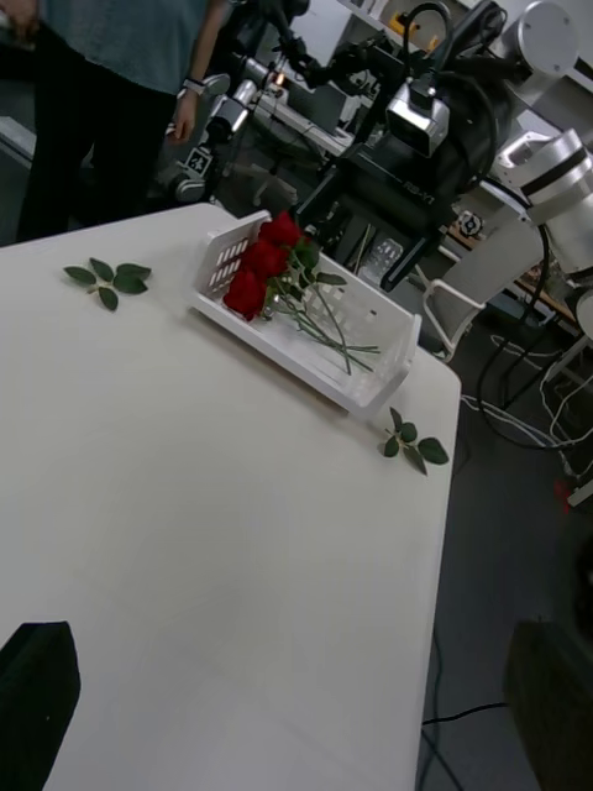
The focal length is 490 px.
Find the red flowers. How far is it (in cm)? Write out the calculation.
Pixel: (258, 261)
Edge pixels: (244, 253), (280, 274)
Size in the image = sqrt((280 - 244)**2 + (274 - 253)**2) = 42 px
Actual size ~ 7.2 cm
Depth = focal length * actual size / size in the image = 490 * 7.2 / 42 = 84.0 cm
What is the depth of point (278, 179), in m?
3.75
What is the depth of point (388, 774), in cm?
41.1
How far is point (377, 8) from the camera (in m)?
4.73
